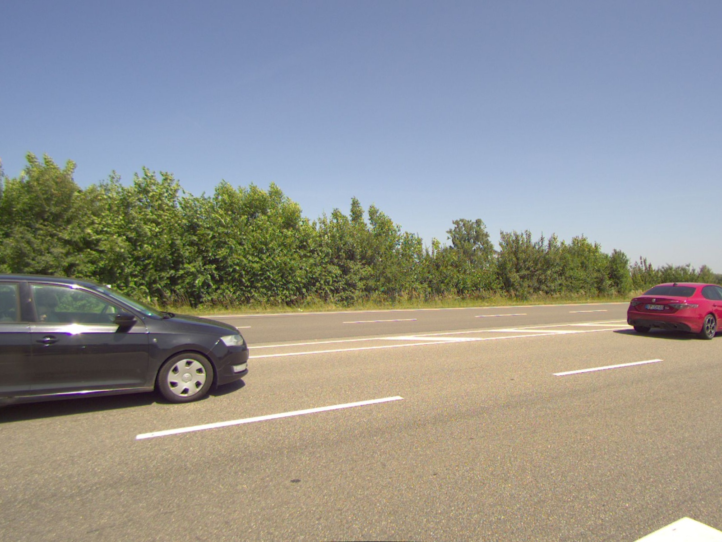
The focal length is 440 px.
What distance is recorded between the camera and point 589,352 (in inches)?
346

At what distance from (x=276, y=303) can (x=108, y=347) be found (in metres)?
15.1

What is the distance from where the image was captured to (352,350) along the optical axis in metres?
8.69

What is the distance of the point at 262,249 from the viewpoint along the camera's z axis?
67.9 feet

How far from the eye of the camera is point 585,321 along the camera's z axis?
1458cm

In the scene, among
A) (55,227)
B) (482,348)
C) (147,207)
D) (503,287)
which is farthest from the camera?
(503,287)

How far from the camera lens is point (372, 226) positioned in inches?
1055

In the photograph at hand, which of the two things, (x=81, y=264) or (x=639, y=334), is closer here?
(x=639, y=334)

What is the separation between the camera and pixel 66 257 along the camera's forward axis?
17346 mm

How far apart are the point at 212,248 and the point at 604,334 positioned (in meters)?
15.5

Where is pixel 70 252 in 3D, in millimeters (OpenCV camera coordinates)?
(-11461, -699, 17950)

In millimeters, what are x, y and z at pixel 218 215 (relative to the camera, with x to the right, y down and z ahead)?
(-6376, -2398, 20194)

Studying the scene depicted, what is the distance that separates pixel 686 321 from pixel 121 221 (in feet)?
67.5

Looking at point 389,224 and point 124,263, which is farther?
point 389,224

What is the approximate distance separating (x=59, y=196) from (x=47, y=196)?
1.38 ft

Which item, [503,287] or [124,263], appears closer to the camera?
[124,263]

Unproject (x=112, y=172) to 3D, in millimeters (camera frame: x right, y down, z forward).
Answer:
(-11142, -4248, 20325)

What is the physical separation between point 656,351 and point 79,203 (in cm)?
2020

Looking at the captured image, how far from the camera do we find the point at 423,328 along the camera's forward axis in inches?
480

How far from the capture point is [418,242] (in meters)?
27.9

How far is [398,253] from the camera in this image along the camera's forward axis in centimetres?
2780

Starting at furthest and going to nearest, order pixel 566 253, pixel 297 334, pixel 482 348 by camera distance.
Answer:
1. pixel 566 253
2. pixel 297 334
3. pixel 482 348

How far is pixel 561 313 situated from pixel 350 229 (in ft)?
36.7
